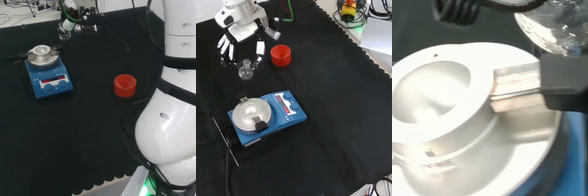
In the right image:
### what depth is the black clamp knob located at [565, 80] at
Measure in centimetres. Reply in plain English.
From the lens, the black clamp knob located at [565, 80] is about 24.0cm away.

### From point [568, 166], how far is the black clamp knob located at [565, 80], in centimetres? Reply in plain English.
The straight-line distance between point [568, 166] and the black clamp knob located at [565, 80] is 6.1cm.

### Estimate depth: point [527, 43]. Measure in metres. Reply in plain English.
Seen from the camera, point [527, 43] lies at a depth of 0.465m.

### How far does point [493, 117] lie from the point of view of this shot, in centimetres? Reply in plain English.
Measured from the camera, point [493, 117] is 26.0cm away.

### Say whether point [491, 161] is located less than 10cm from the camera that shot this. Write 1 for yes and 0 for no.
0

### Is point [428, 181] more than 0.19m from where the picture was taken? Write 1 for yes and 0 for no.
1

